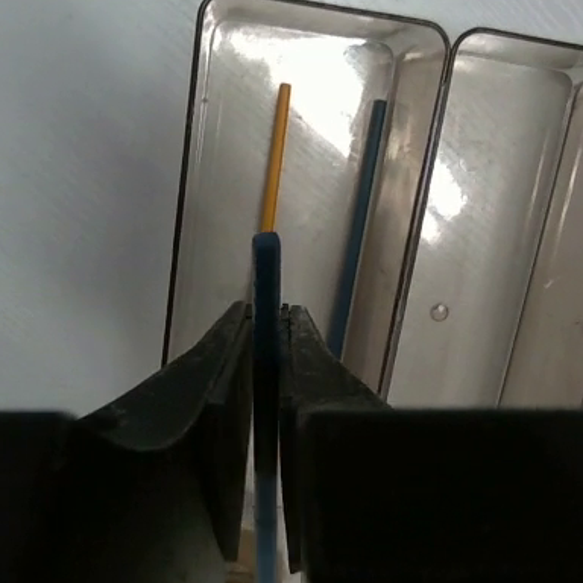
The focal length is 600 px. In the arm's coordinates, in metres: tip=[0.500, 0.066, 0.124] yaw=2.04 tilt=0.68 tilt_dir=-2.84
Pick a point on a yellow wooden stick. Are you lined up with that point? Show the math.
Yellow wooden stick: pixel (275, 164)
Going straight down, the gripper lands at: (267, 317)
Gap right in the picture ≈ 0.014 m
Gap up in the picture ≈ 0.031 m
Picture right, in the arm's axes = (cos(yaw), sin(yaw)) = (cos(2.04), sin(2.04)) = (-0.452, 0.892)
Picture up, in the arm's axes = (-sin(yaw), cos(yaw)) = (-0.892, -0.452)
Move = gap right × picture right + gap up × picture up = 0.014 × (-0.452, 0.892) + 0.031 × (-0.892, -0.452) = (-0.034, -0.002) m
New position = tip + move = (0.500, 0.066) + (-0.034, -0.002) = (0.466, 0.064) m
Length of the move = √((-0.034)² + (-0.002)²) = 0.034 m
Lined up (within 0.02 m)? 0.034 ≥ 0.02, so no
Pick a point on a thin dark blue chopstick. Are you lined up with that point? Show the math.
Thin dark blue chopstick: pixel (377, 123)
Going straight down, the gripper lands at: (267, 317)
Gap right in the picture ≈ 0.056 m
Gap up in the picture ≈ 0.048 m
Picture right, in the arm's axes = (cos(yaw), sin(yaw)) = (cos(2.04), sin(2.04)) = (-0.452, 0.892)
Picture up, in the arm's axes = (-sin(yaw), cos(yaw)) = (-0.892, -0.452)
Move = gap right × picture right + gap up × picture up = 0.056 × (-0.452, 0.892) + 0.048 × (-0.892, -0.452) = (-0.068, 0.028) m
New position = tip + move = (0.500, 0.066) + (-0.068, 0.028) = (0.432, 0.094) m
Length of the move = √((-0.068)² + 0.028²) = 0.074 m
Lined up (within 0.02 m)? 0.074 ≥ 0.02, so no
